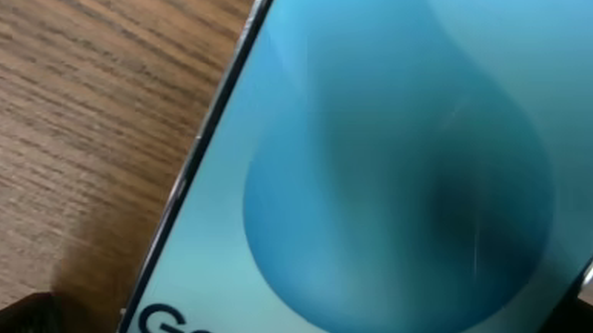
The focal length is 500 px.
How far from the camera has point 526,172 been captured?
0.273ft

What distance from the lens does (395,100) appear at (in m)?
0.081

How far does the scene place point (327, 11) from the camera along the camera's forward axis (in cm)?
7.8

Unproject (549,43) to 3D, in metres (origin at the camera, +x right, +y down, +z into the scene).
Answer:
(0.040, -0.020, 0.077)

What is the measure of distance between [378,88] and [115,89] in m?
0.047

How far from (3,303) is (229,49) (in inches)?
2.79

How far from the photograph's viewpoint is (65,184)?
0.314 feet

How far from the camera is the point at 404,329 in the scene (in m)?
0.093

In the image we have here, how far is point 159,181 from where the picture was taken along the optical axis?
9.5 cm

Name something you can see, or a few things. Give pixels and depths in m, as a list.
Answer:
- phone [461, 128]: 0.082 m

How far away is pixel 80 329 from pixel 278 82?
6.8cm

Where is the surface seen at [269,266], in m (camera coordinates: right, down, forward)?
(-0.005, 0.018, 0.091)

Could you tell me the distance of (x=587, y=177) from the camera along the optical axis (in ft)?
0.272

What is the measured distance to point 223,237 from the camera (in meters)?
0.090

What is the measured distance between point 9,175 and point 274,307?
0.056 metres
